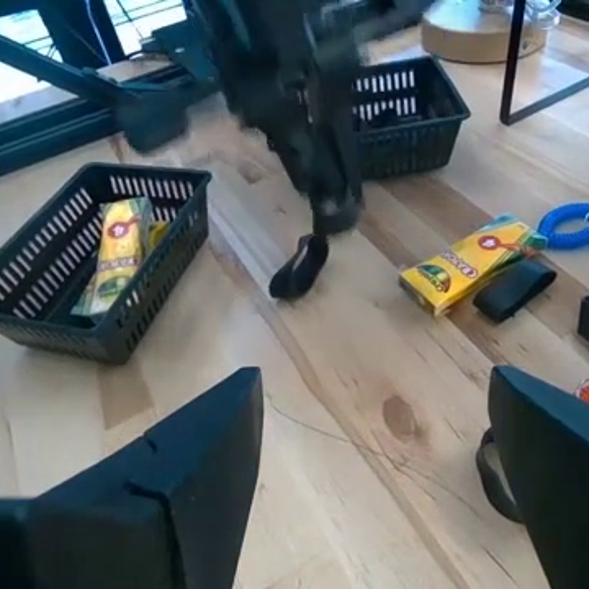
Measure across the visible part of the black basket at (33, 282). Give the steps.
True size ≈ 11.5 cm
Opposite edges: (35, 212), (167, 299)
Size in the image = √((167 − 35)² + (299 − 212)²) = 158 px
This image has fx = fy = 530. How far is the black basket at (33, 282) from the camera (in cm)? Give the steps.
Depth = focal length × true size / size in the image = 530 × 11.5 / 158 = 38.6 cm
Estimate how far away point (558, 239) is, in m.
0.366
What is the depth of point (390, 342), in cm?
33.1
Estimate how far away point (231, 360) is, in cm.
33.6
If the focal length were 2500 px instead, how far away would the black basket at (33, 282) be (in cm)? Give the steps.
Depth = focal length × true size / size in the image = 2500 × 11.5 / 158 = 182.0 cm
